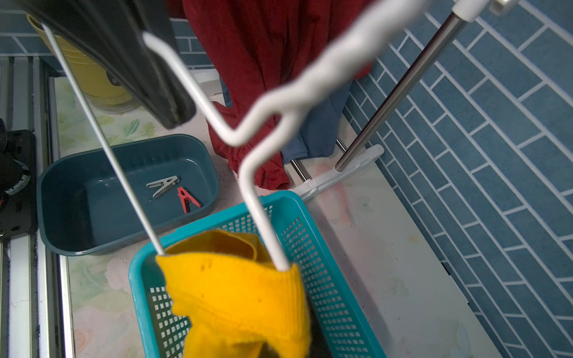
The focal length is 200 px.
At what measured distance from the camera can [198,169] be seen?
43.9 cm

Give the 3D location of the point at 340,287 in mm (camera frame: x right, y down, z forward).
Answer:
(80, 150, 317)

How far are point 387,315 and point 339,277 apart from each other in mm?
200

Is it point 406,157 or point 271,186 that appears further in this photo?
point 406,157

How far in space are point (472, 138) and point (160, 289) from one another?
0.61m

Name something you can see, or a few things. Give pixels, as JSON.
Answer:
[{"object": "white wire hanger", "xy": [263, 217]}]

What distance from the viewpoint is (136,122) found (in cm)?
45.5

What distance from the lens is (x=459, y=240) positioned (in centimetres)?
48.1

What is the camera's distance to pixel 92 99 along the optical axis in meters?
0.41

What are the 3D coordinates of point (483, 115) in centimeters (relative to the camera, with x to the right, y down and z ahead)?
(37.1, -12.6, 38.5)

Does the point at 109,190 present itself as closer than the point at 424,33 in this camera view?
Yes

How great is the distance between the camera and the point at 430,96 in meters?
0.45

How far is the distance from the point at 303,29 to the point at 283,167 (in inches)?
10.32

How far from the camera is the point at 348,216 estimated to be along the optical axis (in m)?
0.50

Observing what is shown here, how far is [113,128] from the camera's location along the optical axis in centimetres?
43.5

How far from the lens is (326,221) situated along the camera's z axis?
477 millimetres

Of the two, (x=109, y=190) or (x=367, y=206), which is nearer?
(x=109, y=190)

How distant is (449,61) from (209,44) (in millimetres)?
463
